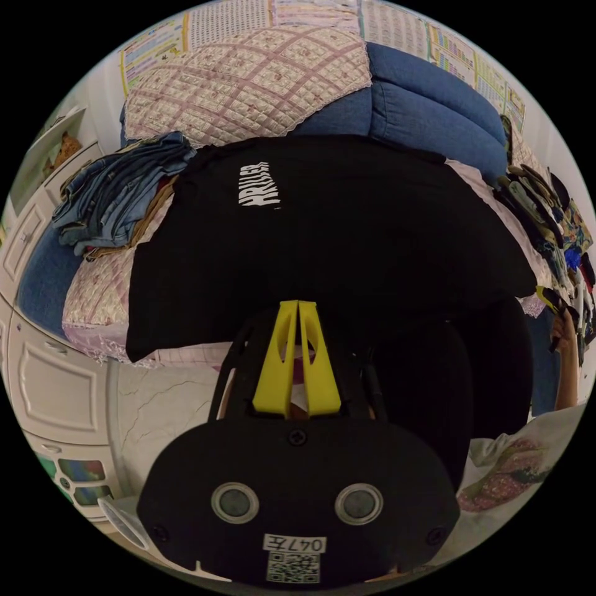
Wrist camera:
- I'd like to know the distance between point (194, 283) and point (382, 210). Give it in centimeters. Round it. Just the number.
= 52
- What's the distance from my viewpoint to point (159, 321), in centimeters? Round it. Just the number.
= 31
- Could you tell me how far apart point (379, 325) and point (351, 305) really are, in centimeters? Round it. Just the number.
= 7
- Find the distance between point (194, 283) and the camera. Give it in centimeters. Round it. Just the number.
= 34
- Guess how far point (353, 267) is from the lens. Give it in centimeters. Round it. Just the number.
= 35
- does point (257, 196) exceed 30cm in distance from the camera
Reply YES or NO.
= YES
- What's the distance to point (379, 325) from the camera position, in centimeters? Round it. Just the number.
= 31
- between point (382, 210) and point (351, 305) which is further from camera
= point (382, 210)
